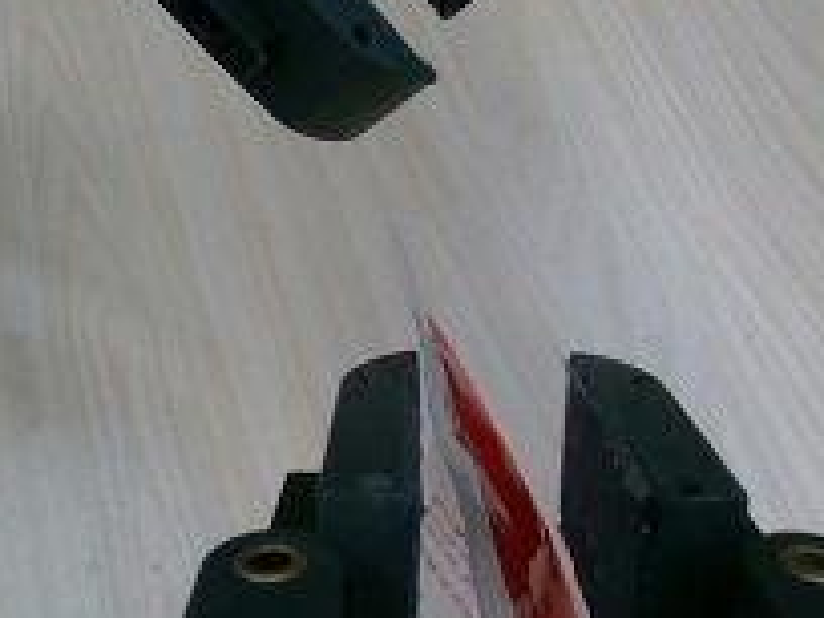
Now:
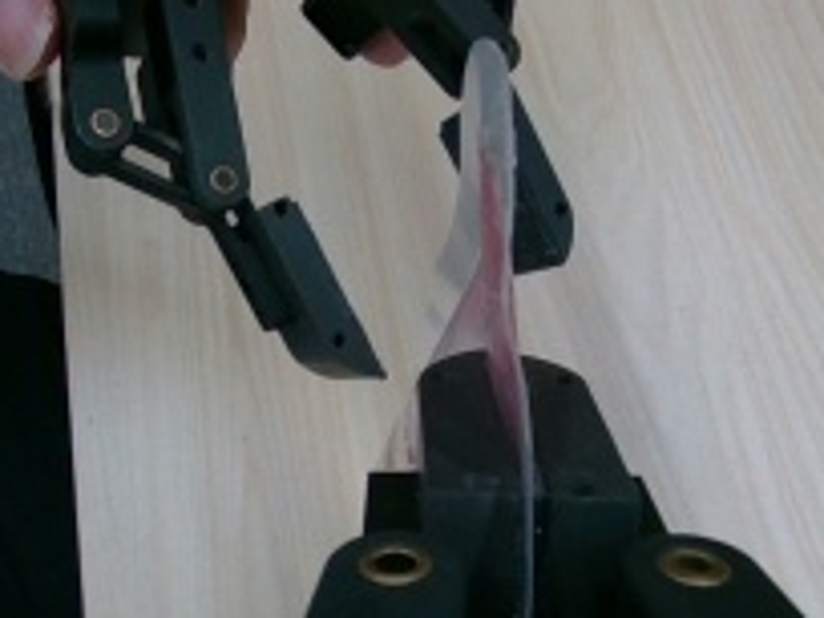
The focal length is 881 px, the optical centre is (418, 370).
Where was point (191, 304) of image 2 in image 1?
[75, 409]
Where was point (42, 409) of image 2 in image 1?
out of view
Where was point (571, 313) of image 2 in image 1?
[523, 360]
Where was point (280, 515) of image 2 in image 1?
out of view
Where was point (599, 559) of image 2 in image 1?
on the gripper
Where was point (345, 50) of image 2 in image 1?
moved
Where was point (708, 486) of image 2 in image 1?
hidden
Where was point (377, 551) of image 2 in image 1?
on the gripper
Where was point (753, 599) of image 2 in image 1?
on the gripper
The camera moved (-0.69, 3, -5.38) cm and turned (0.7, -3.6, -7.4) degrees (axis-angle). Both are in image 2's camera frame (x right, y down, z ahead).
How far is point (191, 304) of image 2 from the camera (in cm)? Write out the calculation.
In image 1: (75, 409)
Lens distortion: small
Without the rotation = (75, 409) rotated by (-0.7, 3.6, 7.4) degrees = (134, 379)
Shift in y = 379 - 304 = 75 px
Pixels from centre = 379 - 370 = 9 px
Depth = (focal length * move down - pixels from centre * move ahead) / shift = (881 * 3 - 9 * (-5.38)) / 75 = (2643 - (-48.42)) / 75 = 2691.42 / 75 = 35.9 cm
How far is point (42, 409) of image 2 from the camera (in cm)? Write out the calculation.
In image 1: out of view, so can't triangulate
Estimated depth ≈ 42.0 cm
